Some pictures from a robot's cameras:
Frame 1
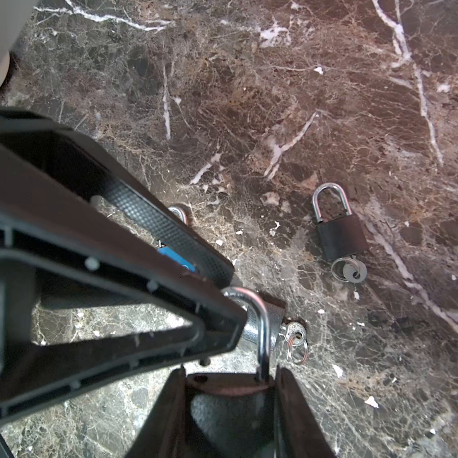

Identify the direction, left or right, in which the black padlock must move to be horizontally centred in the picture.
left
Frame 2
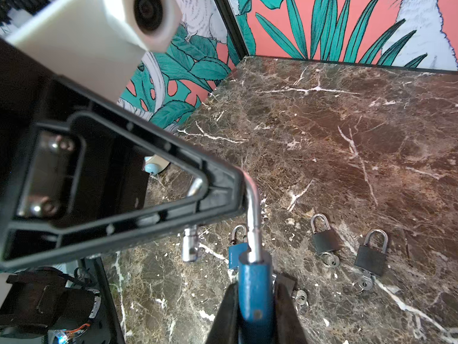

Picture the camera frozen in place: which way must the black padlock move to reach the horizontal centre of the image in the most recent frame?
left
